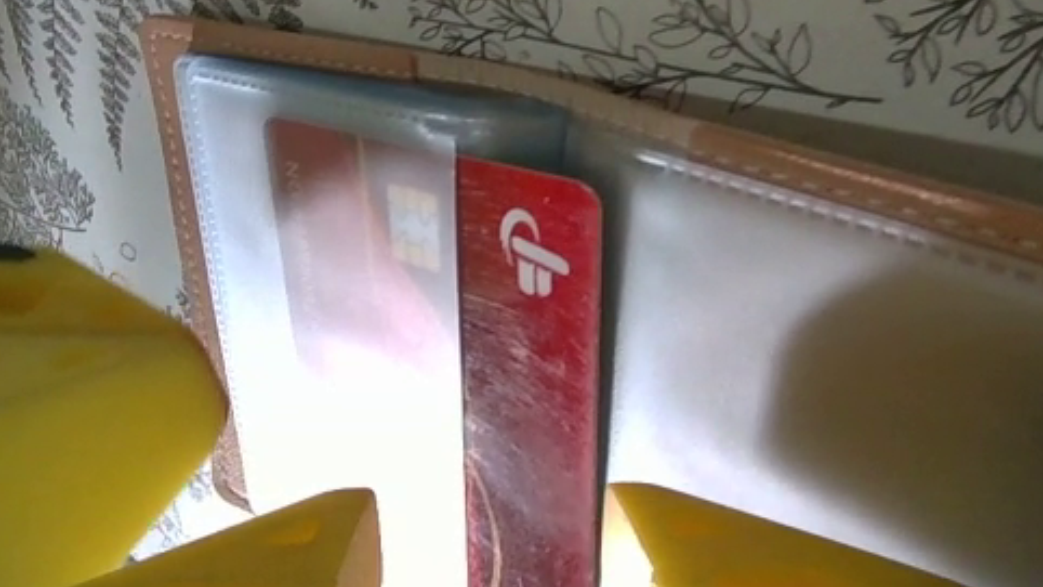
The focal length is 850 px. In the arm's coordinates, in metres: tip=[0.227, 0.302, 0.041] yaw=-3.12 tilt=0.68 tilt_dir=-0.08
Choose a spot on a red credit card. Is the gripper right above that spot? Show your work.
Red credit card: pixel (531, 226)
Spot straight below the gripper: (581, 444)
Offset right in the image ≈ -0.006 m
Offset up in the image ≈ 0.028 m
Image right, in the arm's axes = (cos(yaw), sin(yaw)) = (cos(-3.12), sin(-3.12)) = (-1.000, -0.022)
Image up, in the arm's axes = (-sin(yaw), cos(yaw)) = (0.022, -1.000)
Move = offset right × image right + offset up × image up = -0.006 × (-1.000, -0.022) + 0.028 × (0.022, -1.000) = (0.007, -0.028) m
New position = tip + move = (0.227, 0.302) + (0.007, -0.028) = (0.234, 0.274) m
Length of the move = √(0.007² + (-0.028)²) = 0.029 m
Lined up (within 0.02 m)? 0.029 ≥ 0.02, so no
